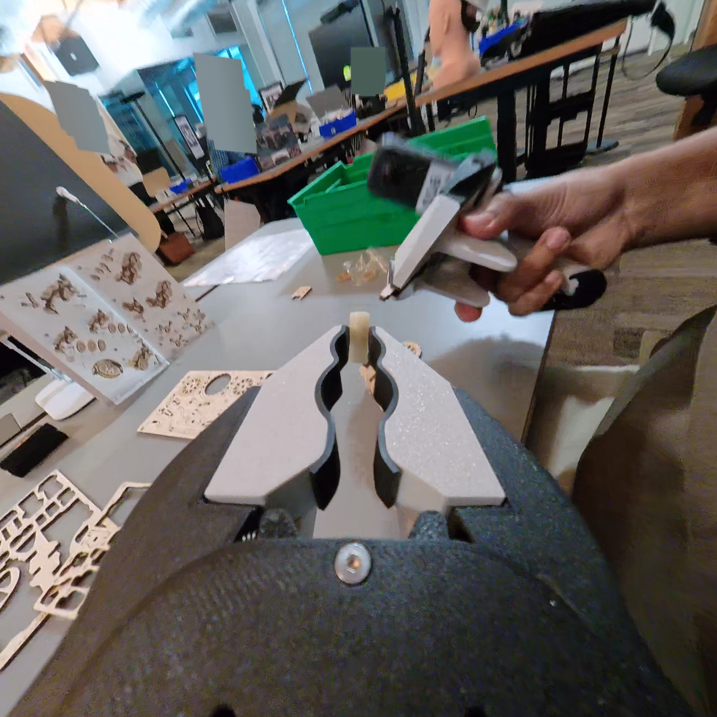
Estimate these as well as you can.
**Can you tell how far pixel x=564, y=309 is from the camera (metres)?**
Around 0.215 m.

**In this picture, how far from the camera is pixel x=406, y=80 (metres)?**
Around 1.061 m.

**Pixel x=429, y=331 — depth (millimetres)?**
Around 304 mm.

